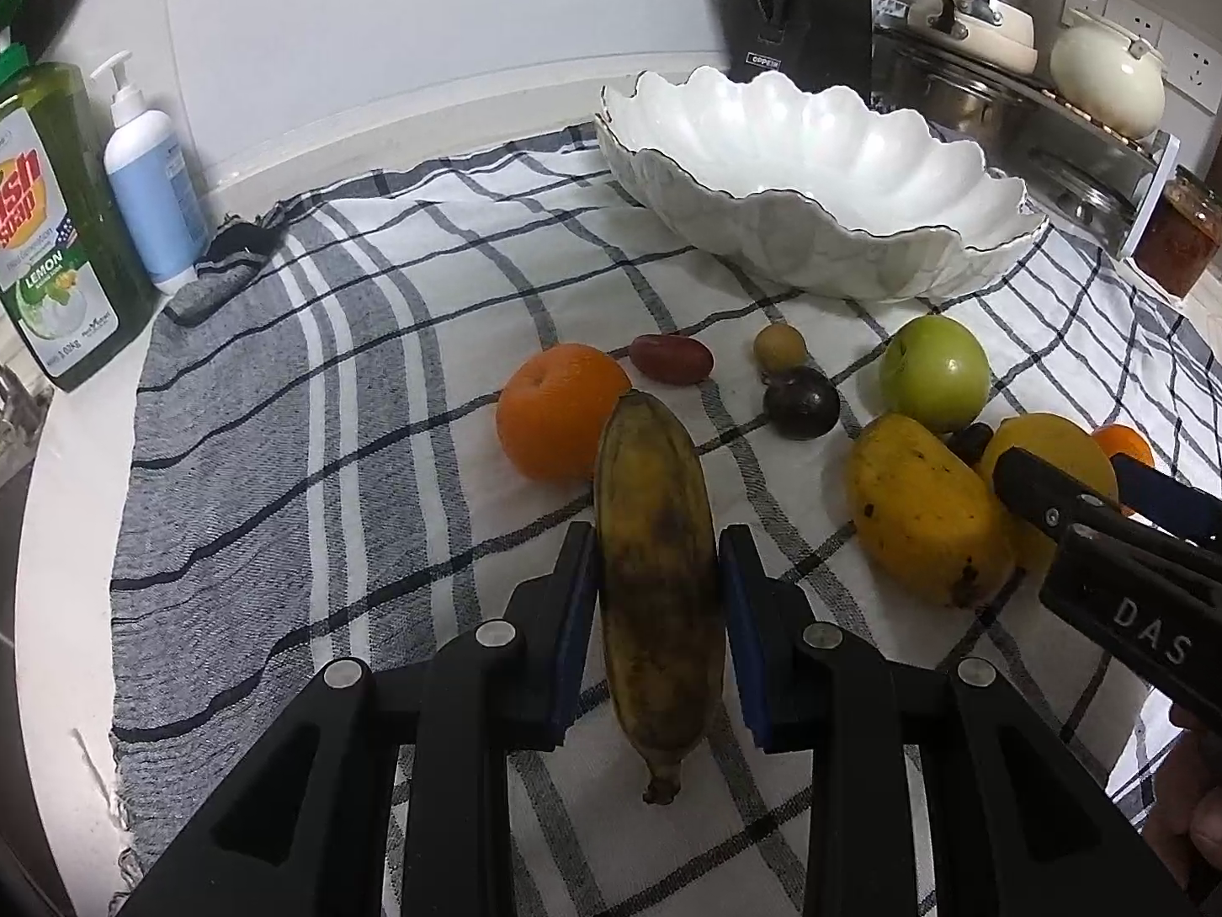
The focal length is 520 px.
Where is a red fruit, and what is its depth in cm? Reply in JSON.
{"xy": [670, 358], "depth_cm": 20.5}
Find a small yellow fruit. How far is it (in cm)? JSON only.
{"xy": [779, 345], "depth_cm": 20.9}
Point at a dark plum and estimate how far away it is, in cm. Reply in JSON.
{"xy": [801, 402], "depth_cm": 18.7}
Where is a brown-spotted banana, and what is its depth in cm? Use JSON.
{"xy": [660, 567], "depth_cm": 10.3}
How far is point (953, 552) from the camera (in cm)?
13.1
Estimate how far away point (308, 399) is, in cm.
19.4
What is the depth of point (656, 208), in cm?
24.0
